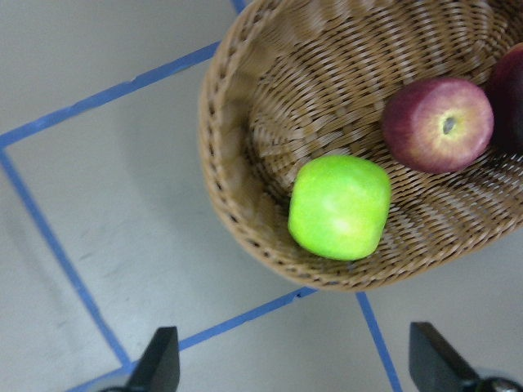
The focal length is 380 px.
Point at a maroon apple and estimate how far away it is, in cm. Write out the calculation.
Position in the image: (503, 89)
Edge pixels: (504, 55), (504, 149)
Apparent span = 149 − 55 = 94 px
Actual span ≈ 7.9 cm
Depth = focal length × actual span / apparent span = 380 × 7.9 / 94 = 31.9 cm
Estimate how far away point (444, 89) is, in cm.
27.4
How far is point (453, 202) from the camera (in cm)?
34.9
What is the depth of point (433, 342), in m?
0.127
